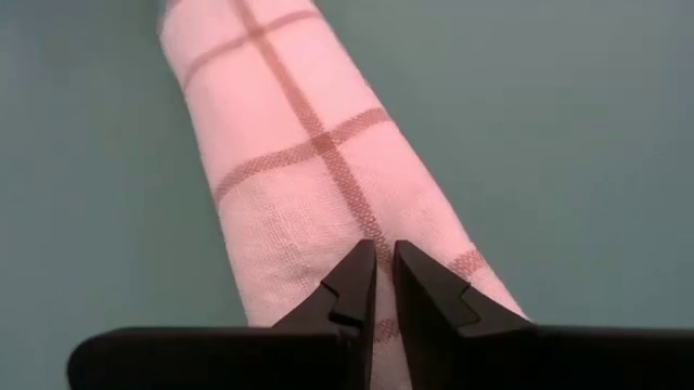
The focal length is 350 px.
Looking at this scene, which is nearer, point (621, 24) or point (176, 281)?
point (176, 281)

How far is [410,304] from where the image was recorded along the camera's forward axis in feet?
0.290

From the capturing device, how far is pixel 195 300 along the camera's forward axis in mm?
131

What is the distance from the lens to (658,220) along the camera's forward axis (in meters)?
0.135

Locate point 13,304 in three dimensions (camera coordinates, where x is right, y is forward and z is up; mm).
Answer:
(-129, 133, -42)

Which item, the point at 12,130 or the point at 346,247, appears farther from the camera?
the point at 12,130

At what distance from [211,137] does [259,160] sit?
2.5cm

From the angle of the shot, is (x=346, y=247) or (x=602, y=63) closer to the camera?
(x=346, y=247)

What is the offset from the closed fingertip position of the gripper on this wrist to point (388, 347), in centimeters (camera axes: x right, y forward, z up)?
(0.1, -0.7, -2.5)

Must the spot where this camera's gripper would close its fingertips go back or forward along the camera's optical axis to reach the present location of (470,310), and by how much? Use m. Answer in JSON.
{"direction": "back", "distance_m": 0.045}

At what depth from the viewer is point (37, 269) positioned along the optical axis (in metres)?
0.141

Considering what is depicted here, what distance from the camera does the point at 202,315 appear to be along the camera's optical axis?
0.127 meters

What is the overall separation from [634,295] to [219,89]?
172 millimetres

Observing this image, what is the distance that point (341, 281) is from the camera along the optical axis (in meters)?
0.076

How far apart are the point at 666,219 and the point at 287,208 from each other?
145 millimetres

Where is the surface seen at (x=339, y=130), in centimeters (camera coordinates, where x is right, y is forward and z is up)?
(-0.4, 12.8, 2.4)

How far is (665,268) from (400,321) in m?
0.103

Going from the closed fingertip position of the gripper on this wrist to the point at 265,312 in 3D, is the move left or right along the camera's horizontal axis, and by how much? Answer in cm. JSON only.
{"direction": "left", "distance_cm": 3.7}

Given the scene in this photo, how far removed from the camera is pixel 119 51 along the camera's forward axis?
0.216 meters

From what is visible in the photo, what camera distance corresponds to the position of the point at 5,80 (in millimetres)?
206

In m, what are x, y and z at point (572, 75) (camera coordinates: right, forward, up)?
(0.116, 0.182, 0.064)

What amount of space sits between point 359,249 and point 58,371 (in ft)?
0.380

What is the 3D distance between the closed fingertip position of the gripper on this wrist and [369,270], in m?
0.027

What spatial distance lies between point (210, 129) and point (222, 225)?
3.9cm

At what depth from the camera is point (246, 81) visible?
0.460 feet
